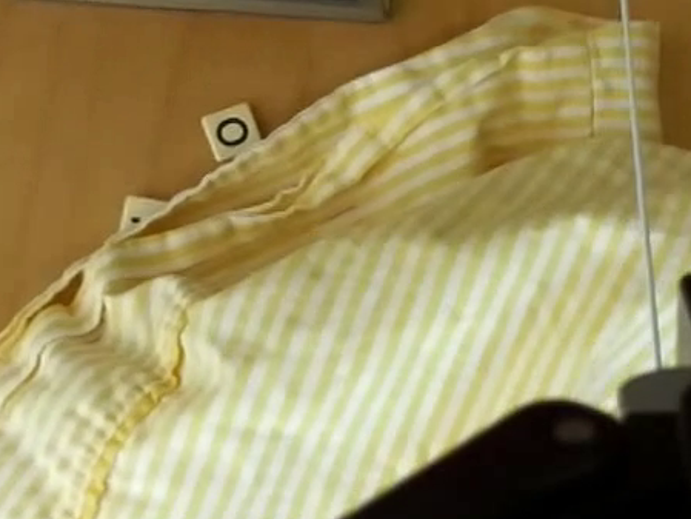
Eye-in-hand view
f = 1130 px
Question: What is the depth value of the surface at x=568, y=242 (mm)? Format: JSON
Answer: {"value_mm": 348}

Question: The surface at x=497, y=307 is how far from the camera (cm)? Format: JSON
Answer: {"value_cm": 35.1}

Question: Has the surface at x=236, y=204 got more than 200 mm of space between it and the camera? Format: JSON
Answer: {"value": true}

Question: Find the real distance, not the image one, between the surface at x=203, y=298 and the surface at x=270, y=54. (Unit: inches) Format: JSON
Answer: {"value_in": 4.7}

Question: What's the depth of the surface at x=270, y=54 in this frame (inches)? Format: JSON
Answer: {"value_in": 17.7}

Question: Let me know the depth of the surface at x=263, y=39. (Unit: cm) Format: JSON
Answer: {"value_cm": 45.0}

